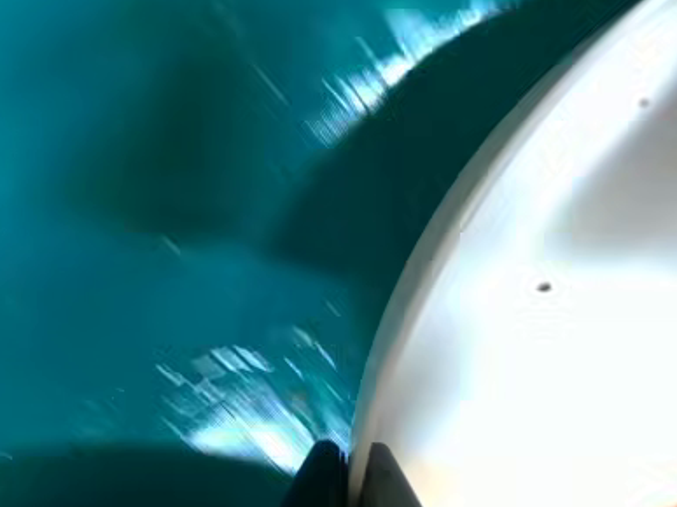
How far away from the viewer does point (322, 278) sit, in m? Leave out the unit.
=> 0.131
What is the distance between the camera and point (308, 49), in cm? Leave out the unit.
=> 11.7
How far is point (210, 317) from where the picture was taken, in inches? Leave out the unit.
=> 5.1
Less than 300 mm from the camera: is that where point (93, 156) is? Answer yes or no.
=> yes
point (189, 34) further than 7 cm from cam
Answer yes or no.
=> yes
